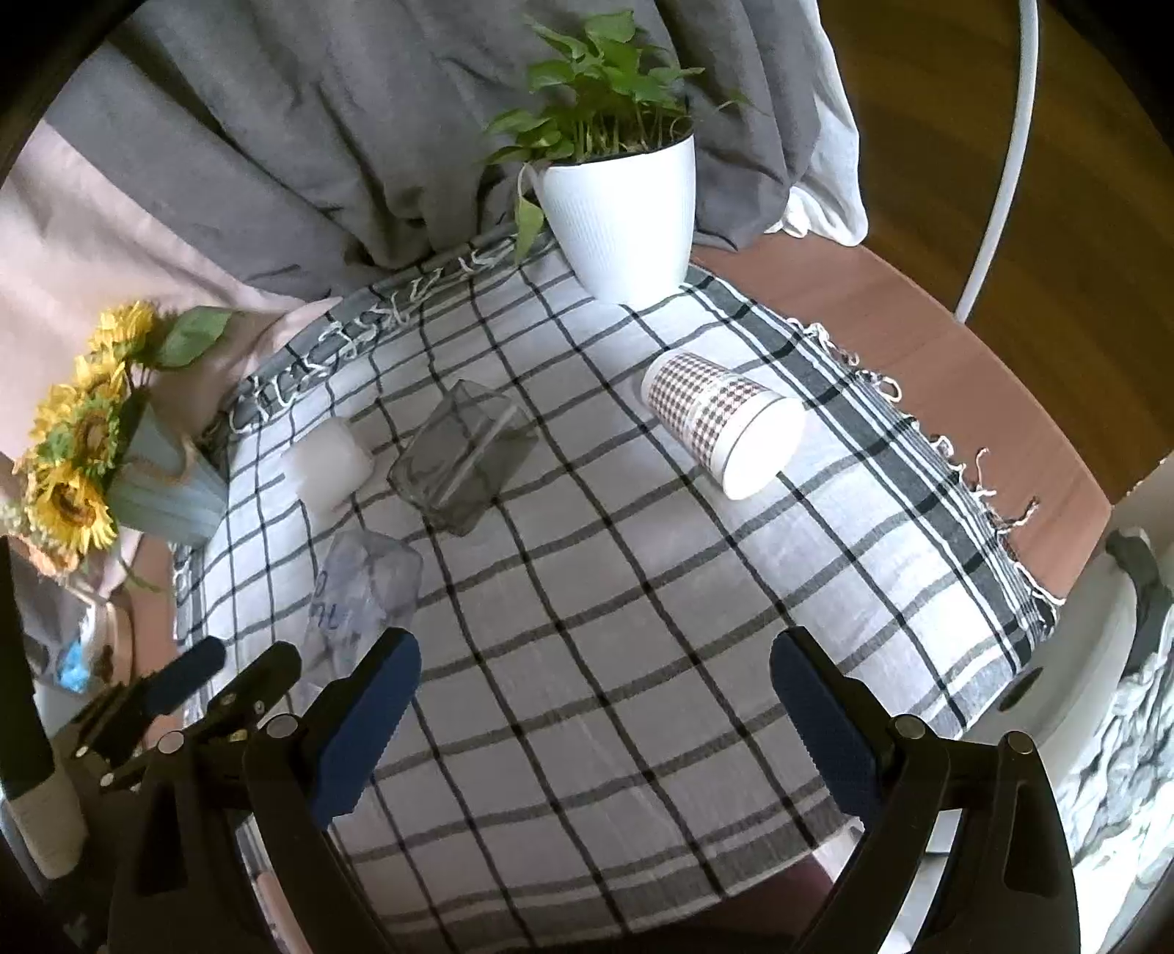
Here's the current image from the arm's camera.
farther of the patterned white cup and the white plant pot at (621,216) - the white plant pot
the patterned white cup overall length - 106 mm
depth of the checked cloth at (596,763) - 231 mm
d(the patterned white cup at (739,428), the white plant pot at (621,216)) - 197 mm
